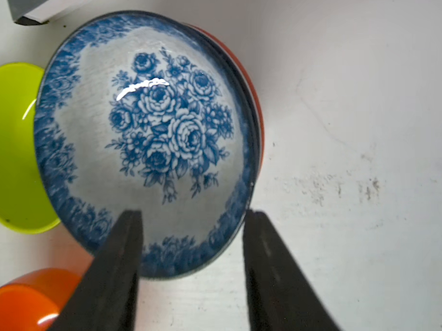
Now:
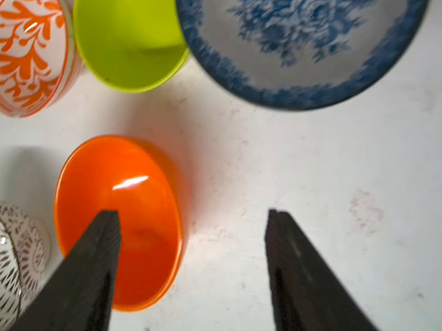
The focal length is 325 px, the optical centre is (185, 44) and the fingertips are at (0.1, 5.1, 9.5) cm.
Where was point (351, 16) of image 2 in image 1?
[218, 144]
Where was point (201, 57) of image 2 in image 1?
[72, 222]
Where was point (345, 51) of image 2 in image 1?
[215, 186]
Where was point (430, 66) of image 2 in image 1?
[313, 158]
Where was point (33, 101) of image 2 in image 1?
out of view
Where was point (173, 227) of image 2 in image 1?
out of view
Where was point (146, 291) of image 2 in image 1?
out of view
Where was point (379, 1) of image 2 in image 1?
[234, 135]
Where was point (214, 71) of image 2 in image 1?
[85, 236]
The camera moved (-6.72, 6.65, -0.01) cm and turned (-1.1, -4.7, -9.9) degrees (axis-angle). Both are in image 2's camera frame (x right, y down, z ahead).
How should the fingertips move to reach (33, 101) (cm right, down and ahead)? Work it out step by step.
In image 1: out of view, so can't triangulate
Depth by eye ≈ 29.1 cm
Right of the camera ≈ -13.6 cm
Down from the camera ≈ 4.8 cm
From the fingertips = (right, down, depth) − fingertips = (-13.6, 4.8, 29.1) − (0.1, 5.1, 9.5) = (-13.7, -0.3, 19.6) cm
Between the fingers? no
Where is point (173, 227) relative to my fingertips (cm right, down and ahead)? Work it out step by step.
In image 1: out of view, so can't triangulate
Depth by eye ≈ 25.1 cm
Right of the camera ≈ -0.9 cm
Down from the camera ≈ 13.2 cm
From the fingertips = (right, down, depth) − fingertips = (-0.9, 13.2, 25.1) − (0.1, 5.1, 9.5) = (-1.0, 8.1, 15.6) cm
Between the fingers? no
